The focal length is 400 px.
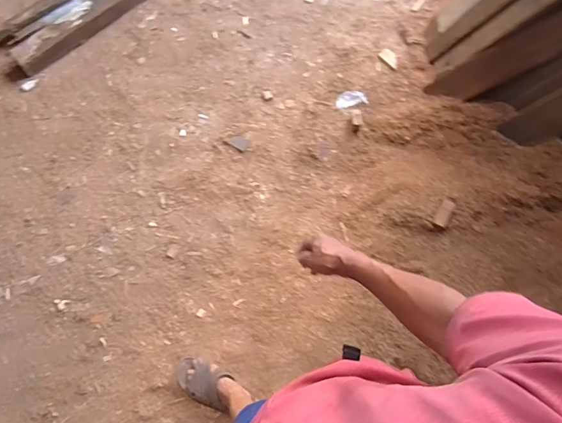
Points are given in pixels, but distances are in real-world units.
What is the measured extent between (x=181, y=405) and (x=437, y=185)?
3.996ft

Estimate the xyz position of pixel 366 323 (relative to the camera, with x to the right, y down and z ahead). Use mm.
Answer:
(296, 391, 1435)

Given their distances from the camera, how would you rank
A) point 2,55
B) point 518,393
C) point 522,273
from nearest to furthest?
point 518,393
point 522,273
point 2,55

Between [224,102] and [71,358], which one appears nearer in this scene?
[71,358]

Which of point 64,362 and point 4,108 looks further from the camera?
point 4,108

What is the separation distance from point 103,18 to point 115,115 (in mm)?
500

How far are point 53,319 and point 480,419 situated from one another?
57.31 inches

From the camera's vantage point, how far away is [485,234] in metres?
1.551

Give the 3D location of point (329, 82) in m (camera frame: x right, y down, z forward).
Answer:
(0.214, -0.575, 1.810)

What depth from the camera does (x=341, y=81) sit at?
1806 mm

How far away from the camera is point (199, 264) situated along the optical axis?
4.857 ft

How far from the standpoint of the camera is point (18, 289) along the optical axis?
139.8 cm

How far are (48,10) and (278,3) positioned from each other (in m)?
1.072

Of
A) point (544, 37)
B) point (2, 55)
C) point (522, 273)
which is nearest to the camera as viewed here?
point (544, 37)

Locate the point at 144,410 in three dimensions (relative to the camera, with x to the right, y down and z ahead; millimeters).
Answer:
(-442, 641, 1283)

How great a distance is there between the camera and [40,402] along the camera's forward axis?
1281 millimetres

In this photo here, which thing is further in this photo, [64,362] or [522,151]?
[522,151]

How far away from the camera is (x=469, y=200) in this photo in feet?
5.203

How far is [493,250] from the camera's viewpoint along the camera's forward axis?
1537 millimetres

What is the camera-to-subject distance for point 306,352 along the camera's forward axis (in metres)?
1.383

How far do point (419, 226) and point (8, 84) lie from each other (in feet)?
5.917

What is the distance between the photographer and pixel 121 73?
1.735 meters

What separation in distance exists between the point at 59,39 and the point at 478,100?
1.773 metres
